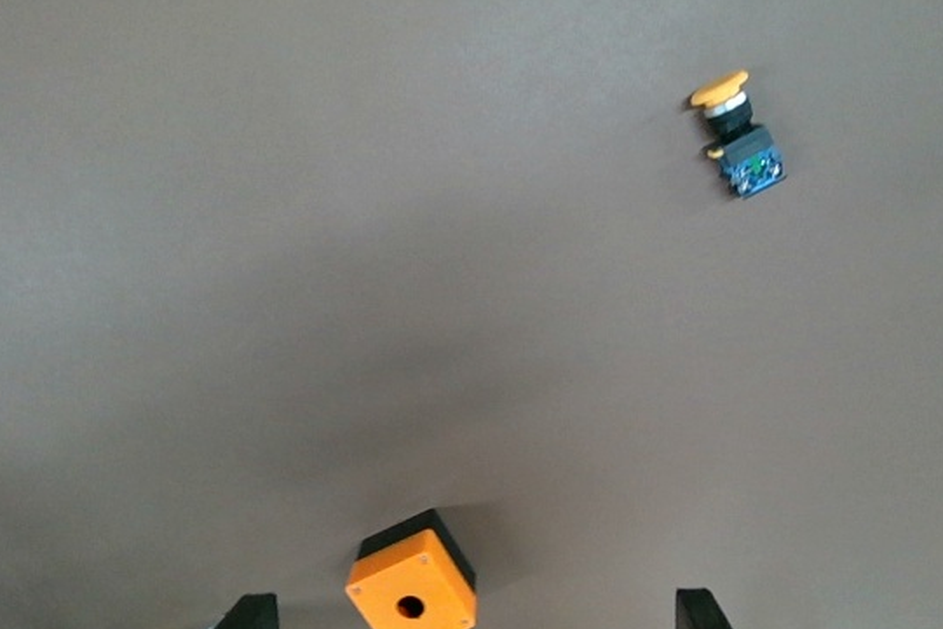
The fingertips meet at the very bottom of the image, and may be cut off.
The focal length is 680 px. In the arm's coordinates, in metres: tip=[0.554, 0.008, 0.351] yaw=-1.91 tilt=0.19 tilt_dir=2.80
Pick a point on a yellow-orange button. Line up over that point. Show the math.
Yellow-orange button: at (410, 591)
Going straight down, the gripper lands at: (501, 295)
Error right in the picture: about -0.073 m
Error up in the picture: about -0.213 m
Picture right, in the arm's axes = (cos(yaw), sin(yaw)) = (cos(-1.91), sin(-1.91)) = (-0.333, -0.943)
Picture up, in the arm's axes = (-sin(yaw), cos(yaw)) = (0.943, -0.333)
Move = error right * picture right + error up * picture up = -0.073 * (-0.333, -0.943) + (-0.213) * (0.943, -0.333) = (-0.177, 0.140) m
Target = tip + move = (0.554, 0.008) + (-0.177, 0.140) = (0.377, 0.148) m
Length of the move = sqrt((-0.177)^2 + 0.140^2) = 0.226 m
Lined up before moving (within 0.02 m)? 0.226 >= 0.02, so no
